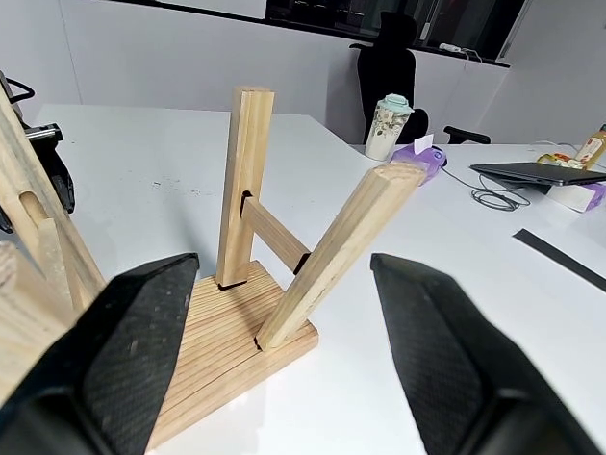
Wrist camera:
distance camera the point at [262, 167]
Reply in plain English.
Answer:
The z-distance from the camera to the point at [262, 167] is 0.24 m.
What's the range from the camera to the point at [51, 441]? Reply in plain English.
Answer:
In this image, the depth of the point at [51, 441] is roughly 0.05 m.
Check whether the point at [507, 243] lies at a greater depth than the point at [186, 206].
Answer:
Yes.
